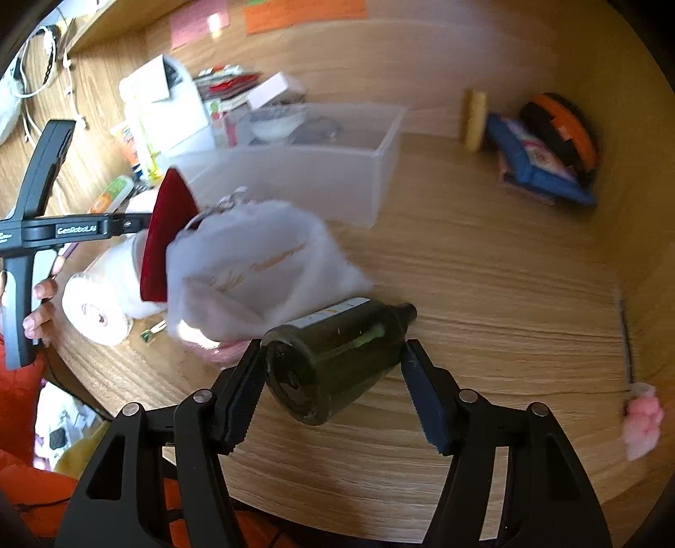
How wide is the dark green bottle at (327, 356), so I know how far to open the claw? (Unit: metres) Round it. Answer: 0.04 m
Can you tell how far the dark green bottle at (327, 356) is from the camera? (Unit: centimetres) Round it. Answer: 9 cm
